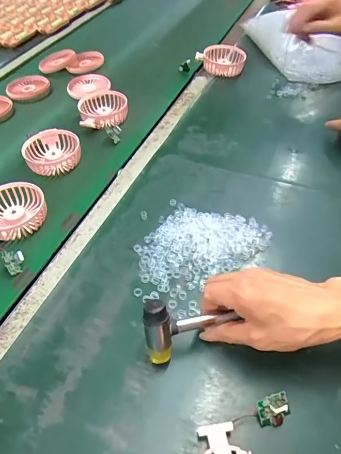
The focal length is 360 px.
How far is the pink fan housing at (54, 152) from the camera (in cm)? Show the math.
Edges: (21, 152), (81, 152)
Physical size ≈ 9.8 cm
Apparent size = 81 − 21 = 60 px
Depth = focal length × physical size / apparent size = 360 × 9.8 / 60 = 58.8 cm
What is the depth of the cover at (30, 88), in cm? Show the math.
Edges: (5, 90), (50, 86)
Physical size ≈ 9.5 cm
Apparent size = √((50 − 5)² + (90 − 86)²) = 45 px
Depth = focal length × physical size / apparent size = 360 × 9.5 / 45 = 76.0 cm
